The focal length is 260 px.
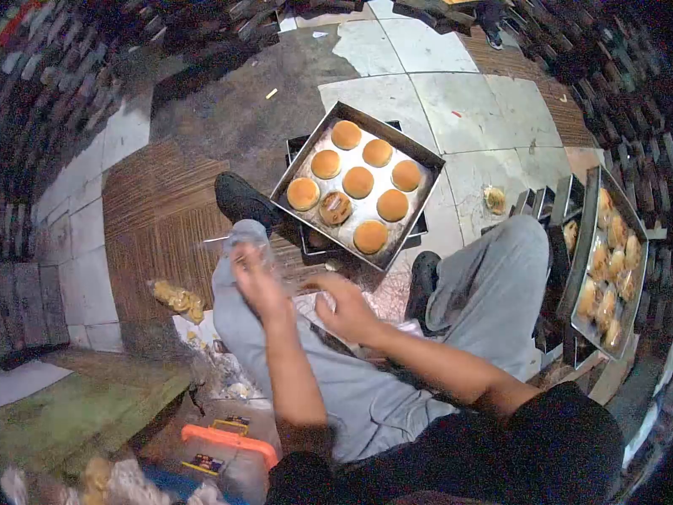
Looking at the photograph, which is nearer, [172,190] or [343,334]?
[343,334]

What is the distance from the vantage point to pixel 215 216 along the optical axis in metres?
0.88

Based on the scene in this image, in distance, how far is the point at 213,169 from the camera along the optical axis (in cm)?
89.0

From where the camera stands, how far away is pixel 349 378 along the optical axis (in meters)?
0.44

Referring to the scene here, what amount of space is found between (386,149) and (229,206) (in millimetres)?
587

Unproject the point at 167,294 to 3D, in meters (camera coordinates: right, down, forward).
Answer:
(-0.678, 0.170, 0.871)

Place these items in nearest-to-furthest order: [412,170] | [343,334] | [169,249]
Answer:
[343,334], [412,170], [169,249]

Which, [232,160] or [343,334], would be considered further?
[232,160]

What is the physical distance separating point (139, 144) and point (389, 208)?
3.872 ft

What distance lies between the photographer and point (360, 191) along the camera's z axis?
811 mm

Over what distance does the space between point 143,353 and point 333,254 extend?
0.96 m

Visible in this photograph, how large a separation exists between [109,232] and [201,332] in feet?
2.26

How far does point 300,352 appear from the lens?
0.38 meters

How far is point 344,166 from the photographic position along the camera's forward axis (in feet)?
2.67

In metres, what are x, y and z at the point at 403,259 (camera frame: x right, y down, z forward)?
(0.235, 0.024, 0.884)

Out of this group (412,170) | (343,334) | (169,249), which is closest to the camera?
(343,334)

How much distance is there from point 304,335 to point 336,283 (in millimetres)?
140

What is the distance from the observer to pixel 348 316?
1.305ft

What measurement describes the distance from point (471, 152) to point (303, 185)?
26.37 inches

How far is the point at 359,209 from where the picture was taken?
0.81 metres

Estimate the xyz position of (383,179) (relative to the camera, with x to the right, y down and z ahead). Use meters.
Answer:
(0.154, -0.235, 0.805)

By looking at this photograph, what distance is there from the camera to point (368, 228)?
2.636 feet

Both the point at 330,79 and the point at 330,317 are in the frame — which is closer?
the point at 330,317
